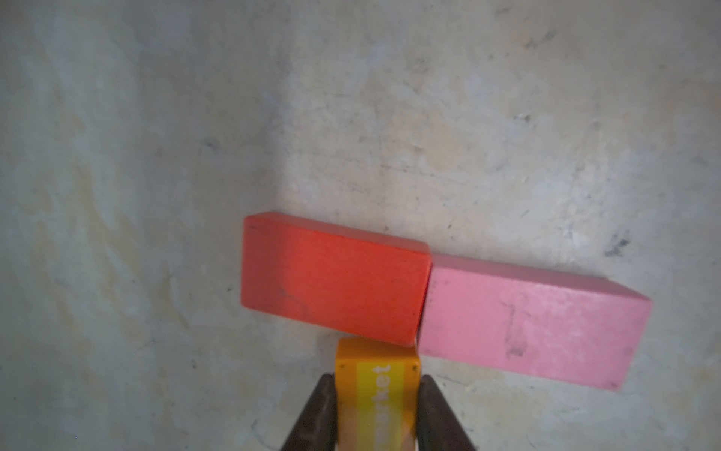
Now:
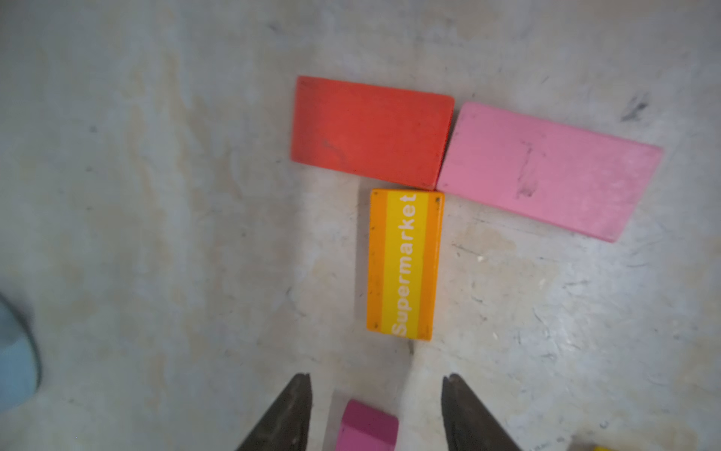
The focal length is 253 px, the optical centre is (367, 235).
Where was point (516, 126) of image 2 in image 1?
[500, 283]
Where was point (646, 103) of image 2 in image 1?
[627, 240]
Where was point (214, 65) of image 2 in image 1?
[141, 182]
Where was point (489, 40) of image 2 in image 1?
[463, 170]
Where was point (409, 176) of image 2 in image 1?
[385, 330]
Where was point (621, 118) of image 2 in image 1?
[604, 254]
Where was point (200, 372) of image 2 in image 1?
out of view
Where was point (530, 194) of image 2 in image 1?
[520, 354]
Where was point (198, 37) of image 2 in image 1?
[116, 150]
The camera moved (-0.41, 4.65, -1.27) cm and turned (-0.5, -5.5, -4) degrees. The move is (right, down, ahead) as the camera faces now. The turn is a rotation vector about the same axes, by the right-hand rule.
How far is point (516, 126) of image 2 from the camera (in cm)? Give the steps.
Same point in image 1: (500, 283)
Lens distortion: small
Without the rotation = (500, 283) rotated by (0.5, 5.5, 4) degrees = (529, 294)
Shift in y = 294 - 126 = 168 px
Pixels from centre = 294 - 235 = 59 px
Depth = (focal length * move down - pixels from centre * move ahead) / shift = (253 * 4.65 - 59 * (-1.27)) / 168 = (1176.45 - (-74.93)) / 168 = 1251.38 / 168 = 7.4 cm
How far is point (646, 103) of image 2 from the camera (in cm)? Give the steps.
Same point in image 1: (627, 240)
Lens distortion: small
Without the rotation = (627, 240) rotated by (0.5, 5.5, 4) degrees = (681, 259)
Shift in y = 259 - 103 = 156 px
Pixels from centre = 259 - 235 = 24 px
Depth = (focal length * move down - pixels from centre * move ahead) / shift = (253 * 4.65 - 24 * (-1.27)) / 156 = (1176.45 - (-30.48)) / 156 = 1206.93 / 156 = 7.7 cm
